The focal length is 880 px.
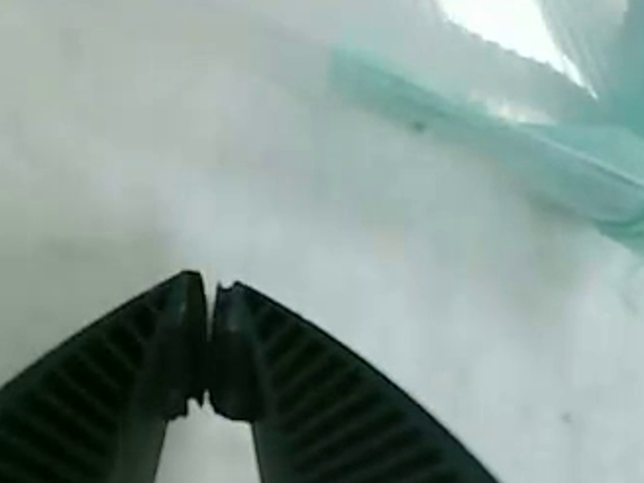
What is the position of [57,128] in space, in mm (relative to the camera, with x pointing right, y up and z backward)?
(-46, 19, -150)

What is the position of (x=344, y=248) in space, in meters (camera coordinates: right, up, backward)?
(0.004, -0.001, -0.156)

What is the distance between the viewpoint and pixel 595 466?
0.525 ft

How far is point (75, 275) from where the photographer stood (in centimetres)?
14.8

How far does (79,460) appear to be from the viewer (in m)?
0.10

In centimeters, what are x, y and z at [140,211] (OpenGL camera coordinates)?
(-3.1, 0.5, -15.1)

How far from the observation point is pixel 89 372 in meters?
0.11

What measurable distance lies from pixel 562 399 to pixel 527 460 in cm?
1.2

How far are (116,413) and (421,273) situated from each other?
6.9 centimetres

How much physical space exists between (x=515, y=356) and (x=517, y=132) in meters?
0.04

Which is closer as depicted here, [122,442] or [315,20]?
[122,442]

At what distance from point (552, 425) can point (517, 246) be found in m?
0.03

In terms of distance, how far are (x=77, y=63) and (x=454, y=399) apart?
0.09 meters

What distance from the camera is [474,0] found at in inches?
6.42

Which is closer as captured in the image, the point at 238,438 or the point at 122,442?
the point at 122,442

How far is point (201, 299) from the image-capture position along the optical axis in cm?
13.3

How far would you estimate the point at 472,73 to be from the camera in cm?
16.2

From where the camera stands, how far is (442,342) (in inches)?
6.20

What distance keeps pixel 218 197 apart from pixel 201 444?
4.2 centimetres

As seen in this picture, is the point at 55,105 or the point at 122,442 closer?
the point at 122,442

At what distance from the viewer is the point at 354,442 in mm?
100
